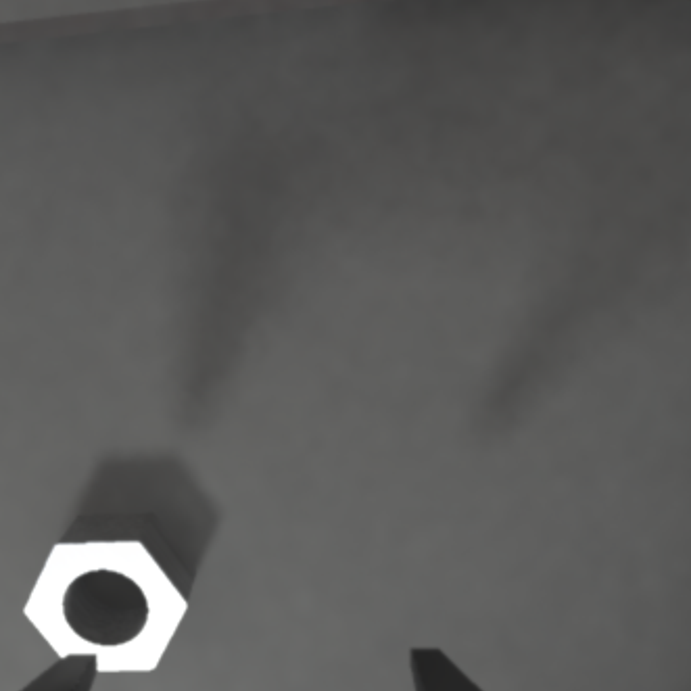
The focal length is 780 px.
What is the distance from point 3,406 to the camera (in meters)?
0.18

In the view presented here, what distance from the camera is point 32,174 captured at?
0.553 feet

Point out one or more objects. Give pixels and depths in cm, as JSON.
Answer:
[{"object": "nut", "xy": [103, 623], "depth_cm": 18.1}]

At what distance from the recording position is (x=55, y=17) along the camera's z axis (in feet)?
0.49

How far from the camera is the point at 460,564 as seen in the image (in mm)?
189

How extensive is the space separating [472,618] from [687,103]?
0.416 feet

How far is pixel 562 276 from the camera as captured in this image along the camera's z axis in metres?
0.18

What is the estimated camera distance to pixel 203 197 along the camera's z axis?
0.561 ft

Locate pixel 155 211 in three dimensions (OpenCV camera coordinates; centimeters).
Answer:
(-4.2, -2.9, 17.1)

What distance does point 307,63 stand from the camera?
16.7cm

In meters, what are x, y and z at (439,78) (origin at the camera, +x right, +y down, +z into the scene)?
(0.019, -0.055, 0.169)

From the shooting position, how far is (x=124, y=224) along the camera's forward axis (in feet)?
0.56
